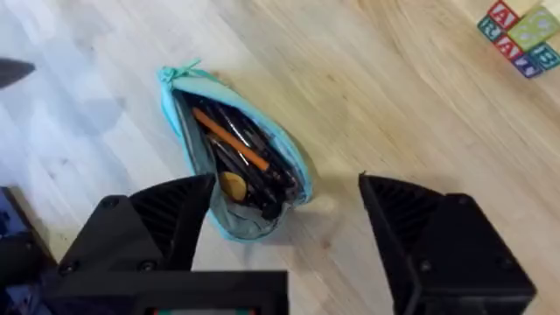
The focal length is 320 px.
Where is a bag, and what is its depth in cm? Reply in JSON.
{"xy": [243, 227], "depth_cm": 33.6}
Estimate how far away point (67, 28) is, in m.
0.46
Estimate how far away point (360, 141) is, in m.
0.39
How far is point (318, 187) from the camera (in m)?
0.40
